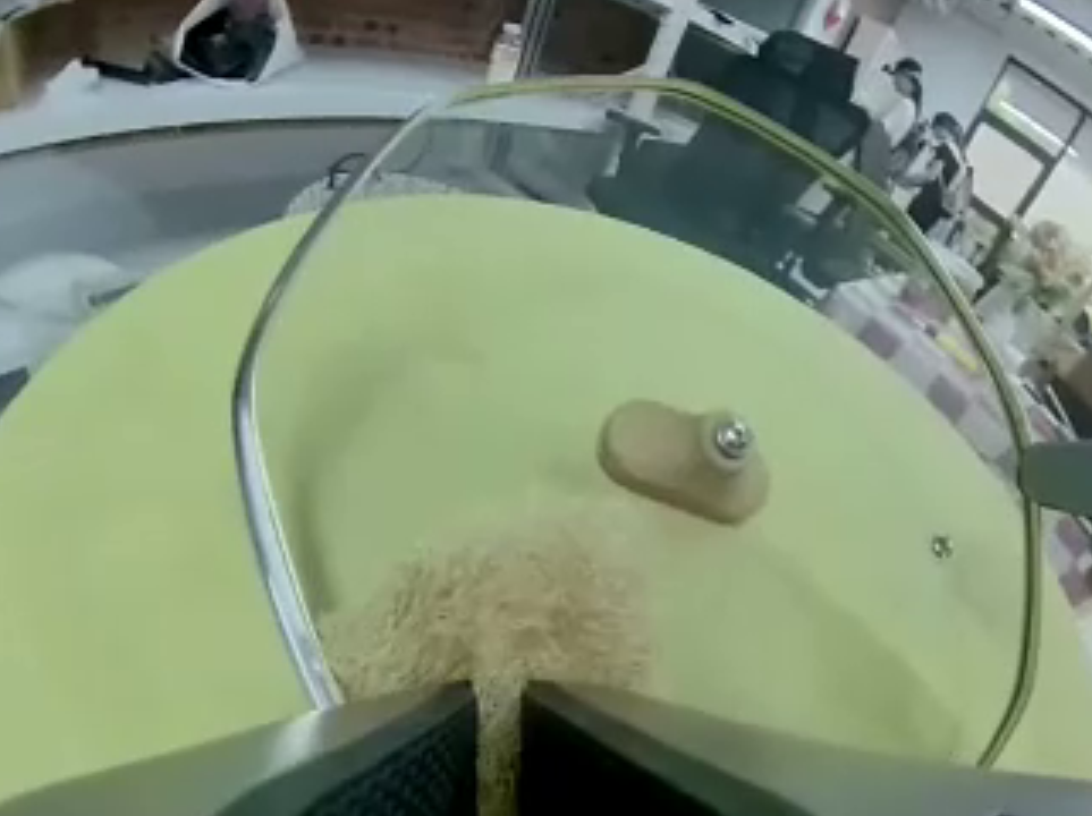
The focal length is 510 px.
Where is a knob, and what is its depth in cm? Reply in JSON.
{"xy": [688, 460], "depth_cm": 18.3}
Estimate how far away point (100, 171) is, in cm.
112.4
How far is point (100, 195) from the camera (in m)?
1.163
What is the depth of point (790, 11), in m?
1.741
